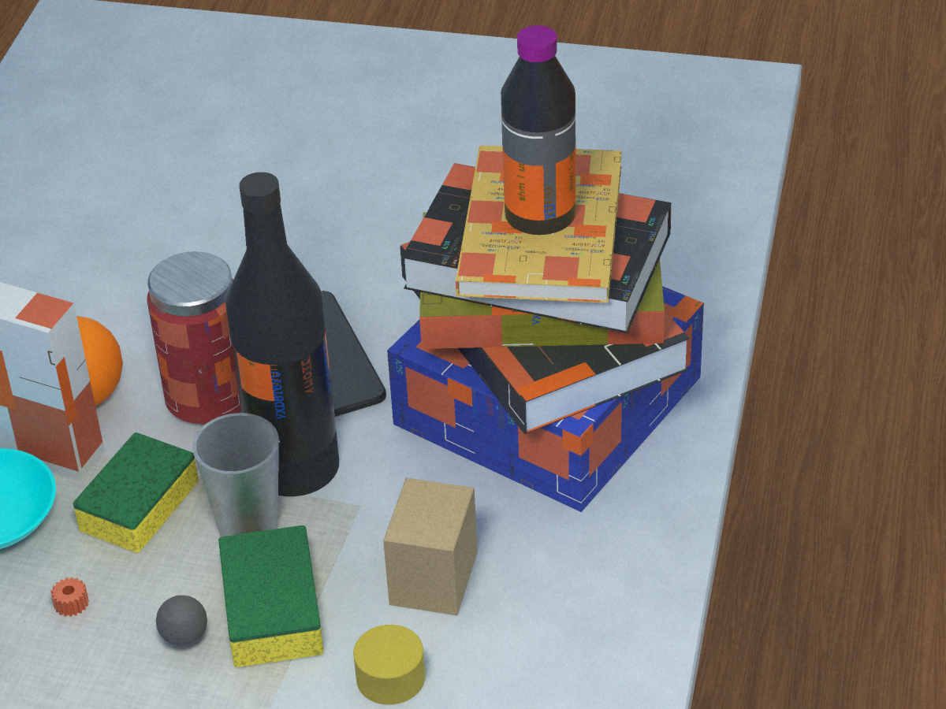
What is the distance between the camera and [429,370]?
1839mm

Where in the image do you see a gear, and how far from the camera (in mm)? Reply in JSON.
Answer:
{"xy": [69, 596], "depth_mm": 1761}

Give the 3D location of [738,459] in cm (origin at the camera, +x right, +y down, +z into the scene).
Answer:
(32.5, 12.9, 272.7)

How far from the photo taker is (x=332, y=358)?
1969 mm

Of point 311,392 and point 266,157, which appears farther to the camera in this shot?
point 266,157

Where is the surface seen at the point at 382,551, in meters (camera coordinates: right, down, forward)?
(-0.073, 0.160, 1.808)

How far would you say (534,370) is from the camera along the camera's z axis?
5.835 ft

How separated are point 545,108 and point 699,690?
97.6 cm

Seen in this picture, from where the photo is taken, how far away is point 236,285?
68.33 inches

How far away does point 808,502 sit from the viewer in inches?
105.08

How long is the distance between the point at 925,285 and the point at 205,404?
4.415 feet

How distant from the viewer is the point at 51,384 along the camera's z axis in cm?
180.7

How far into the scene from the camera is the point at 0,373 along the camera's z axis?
5.993ft

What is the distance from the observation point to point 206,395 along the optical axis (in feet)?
6.215

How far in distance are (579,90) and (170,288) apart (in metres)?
0.594

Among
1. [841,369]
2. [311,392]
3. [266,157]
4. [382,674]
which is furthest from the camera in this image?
[841,369]

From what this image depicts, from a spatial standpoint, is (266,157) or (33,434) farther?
(266,157)
